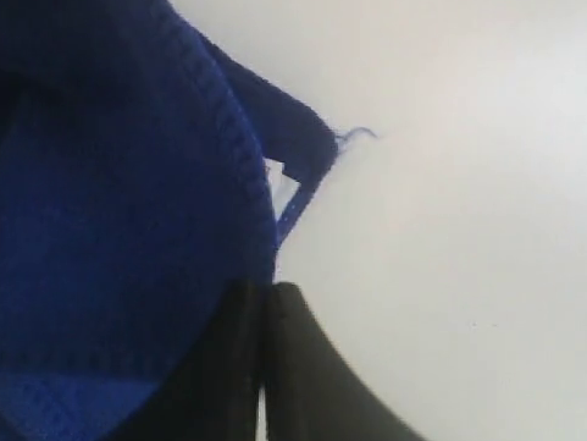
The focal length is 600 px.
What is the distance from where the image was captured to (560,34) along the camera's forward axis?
0.756ft

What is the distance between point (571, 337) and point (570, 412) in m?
0.028

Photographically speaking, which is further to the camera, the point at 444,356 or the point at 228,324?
the point at 444,356

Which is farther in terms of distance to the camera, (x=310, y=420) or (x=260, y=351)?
(x=260, y=351)

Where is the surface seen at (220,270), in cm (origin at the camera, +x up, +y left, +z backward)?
(-1.2, 1.8, -14.7)

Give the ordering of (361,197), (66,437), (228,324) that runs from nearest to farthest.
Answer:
1. (228,324)
2. (66,437)
3. (361,197)

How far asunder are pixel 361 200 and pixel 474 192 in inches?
1.70

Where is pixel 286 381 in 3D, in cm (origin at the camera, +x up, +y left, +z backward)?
(-2.2, 0.1, -8.5)

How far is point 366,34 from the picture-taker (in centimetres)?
21.1

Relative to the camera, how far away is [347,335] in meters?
0.216

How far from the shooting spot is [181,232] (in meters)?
0.151

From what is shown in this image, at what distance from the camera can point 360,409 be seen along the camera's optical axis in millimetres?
78

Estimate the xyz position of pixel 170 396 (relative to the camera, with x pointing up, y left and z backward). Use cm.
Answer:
(-2.2, 1.6, -7.8)

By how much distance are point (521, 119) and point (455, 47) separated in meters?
0.037

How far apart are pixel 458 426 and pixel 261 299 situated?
149 millimetres

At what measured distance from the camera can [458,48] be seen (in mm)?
220

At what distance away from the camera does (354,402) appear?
7.9 cm

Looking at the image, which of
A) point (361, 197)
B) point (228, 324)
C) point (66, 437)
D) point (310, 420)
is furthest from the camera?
point (361, 197)

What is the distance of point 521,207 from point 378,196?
0.056 metres

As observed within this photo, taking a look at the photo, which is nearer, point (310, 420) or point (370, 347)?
point (310, 420)

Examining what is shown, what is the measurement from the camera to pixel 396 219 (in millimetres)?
218

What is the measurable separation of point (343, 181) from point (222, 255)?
0.255 ft

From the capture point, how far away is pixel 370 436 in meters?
0.071
